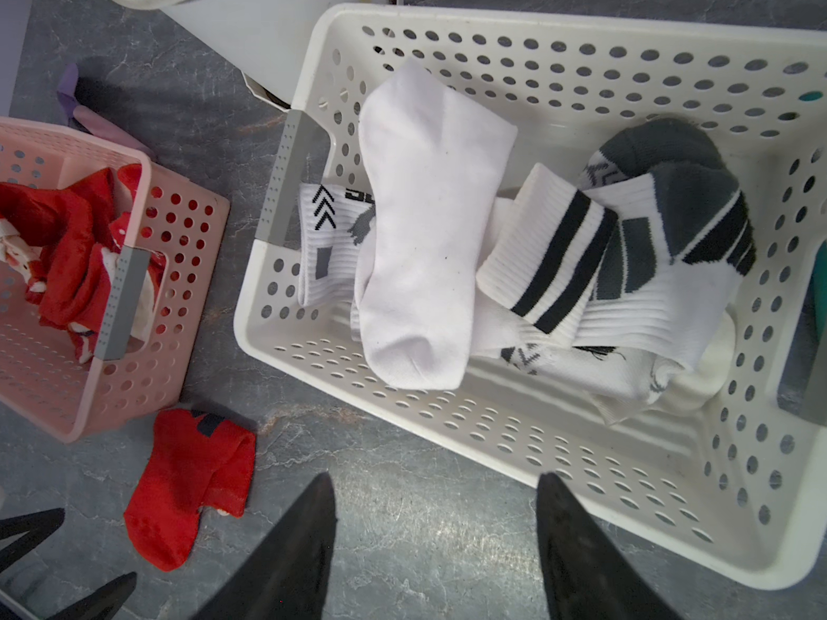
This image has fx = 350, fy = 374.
Operator: Please estimate how far the white basket seen at (723,482) lies ahead of the gripper tips along its pointing axis. A rough figure will do.
Robot: Roughly 60 mm.
Operator: Vertical offset of the plain white sock seen at (435,144) w.r.t. gripper axis, tool frame. A rough figure will do.
Robot: A correction of 70 mm up.
Operator: Do we move right or left to line up with the white basket seen at (723,482)?
Robot: Pretty sure it's right.
Operator: Estimate the camera's range to the plain white sock seen at (435,144). A rough figure will do.
Robot: Its depth is about 200 mm.
